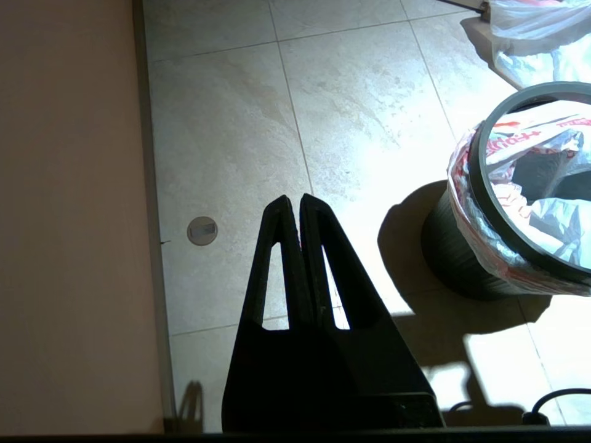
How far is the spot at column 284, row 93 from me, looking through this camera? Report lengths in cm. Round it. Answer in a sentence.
Its depth is about 85 cm.

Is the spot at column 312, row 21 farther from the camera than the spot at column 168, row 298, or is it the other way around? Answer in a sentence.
The spot at column 312, row 21, it's more distant.

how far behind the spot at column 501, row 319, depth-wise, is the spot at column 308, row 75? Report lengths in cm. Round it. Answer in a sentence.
That's about 16 cm.

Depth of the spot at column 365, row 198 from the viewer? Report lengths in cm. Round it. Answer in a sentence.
It's about 77 cm away.

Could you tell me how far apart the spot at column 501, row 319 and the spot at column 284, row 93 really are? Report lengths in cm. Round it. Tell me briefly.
Estimated: 60 cm.

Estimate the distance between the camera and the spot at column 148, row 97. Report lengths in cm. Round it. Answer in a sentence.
The depth is 83 cm.

